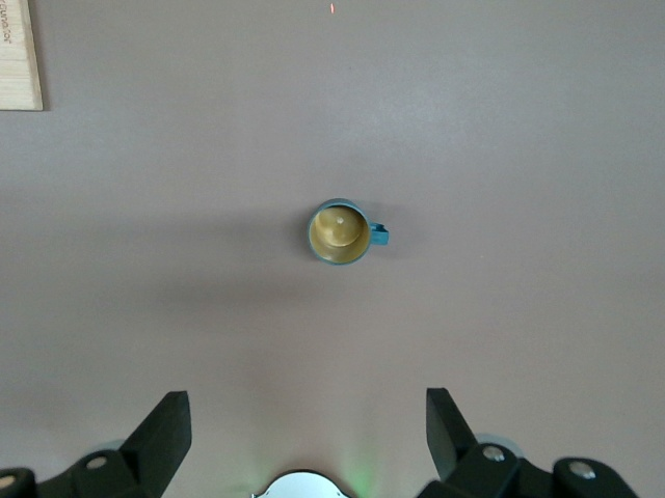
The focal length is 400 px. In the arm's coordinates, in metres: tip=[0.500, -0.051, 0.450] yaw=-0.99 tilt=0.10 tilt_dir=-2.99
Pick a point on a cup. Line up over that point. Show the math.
Cup: pixel (343, 233)
Going straight down, the gripper lands at: (337, 229)
Error right in the picture: about 0.010 m
Error up in the picture: about -0.007 m
Picture right, in the arm's axes = (cos(yaw), sin(yaw)) = (cos(-0.99), sin(-0.99)) = (0.549, -0.836)
Picture up, in the arm's axes = (-sin(yaw), cos(yaw)) = (0.836, 0.549)
Move = error right * picture right + error up * picture up = 0.010 * (0.549, -0.836) + (-0.007) * (0.836, 0.549) = (0.000, -0.012) m
Goal = tip + move = (0.500, -0.051) + (0.000, -0.012) = (0.500, -0.063) m
Distance to move = sqrt(0.000^2 + (-0.012)^2) = 0.012 m
Lined up before the move (within 0.02 m)? 0.012 < 0.02, so yes
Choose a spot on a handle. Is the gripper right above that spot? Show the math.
Handle: pixel (379, 233)
Going straight down, the gripper lands at: (337, 229)
Error right in the picture: about 0.061 m
Error up in the picture: about -0.002 m
Picture right, in the arm's axes = (cos(yaw), sin(yaw)) = (cos(-0.99), sin(-0.99)) = (0.549, -0.836)
Picture up, in the arm's axes = (-sin(yaw), cos(yaw)) = (0.836, 0.549)
Move = error right * picture right + error up * picture up = 0.061 * (0.549, -0.836) + (-0.002) * (0.836, 0.549) = (0.032, -0.052) m
Goal = tip + move = (0.500, -0.051) + (0.032, -0.052) = (0.532, -0.103) m
Distance to move = sqrt(0.032^2 + (-0.052)^2) = 0.061 m
Lined up (within 0.02 m)? 0.061 >= 0.02, so no
